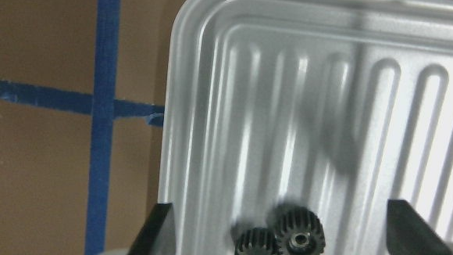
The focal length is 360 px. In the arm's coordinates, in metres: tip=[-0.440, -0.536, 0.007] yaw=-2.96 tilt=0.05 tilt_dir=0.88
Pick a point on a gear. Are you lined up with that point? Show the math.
Gear: at (255, 251)
Spot straight below the gripper: (277, 199)
Gap right in the picture ≈ -0.011 m
Gap up in the picture ≈ -0.019 m
Picture right, in the arm's axes = (cos(yaw), sin(yaw)) = (cos(-2.96), sin(-2.96)) = (-0.984, -0.181)
Picture up, in the arm's axes = (-sin(yaw), cos(yaw)) = (0.181, -0.984)
Move = gap right × picture right + gap up × picture up = -0.011 × (-0.984, -0.181) + (-0.019) × (0.181, -0.984) = (0.007, 0.021) m
Target = tip + move = (-0.440, -0.536) + (0.007, 0.021) = (-0.433, -0.515) m
Length of the move = √(0.007² + 0.021²) = 0.022 m
Lined up (within 0.02 m)? 0.022 ≥ 0.02, so no
